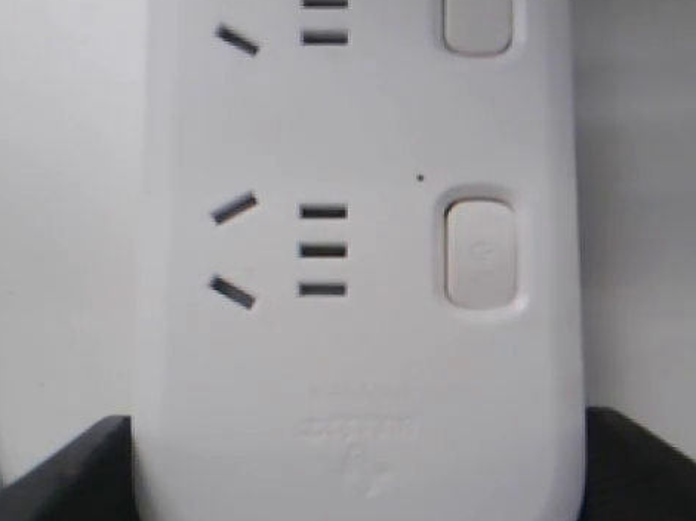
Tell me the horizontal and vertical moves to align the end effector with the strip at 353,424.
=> 1 millimeter to the left; 16 millimeters up
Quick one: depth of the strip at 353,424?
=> 109 millimeters
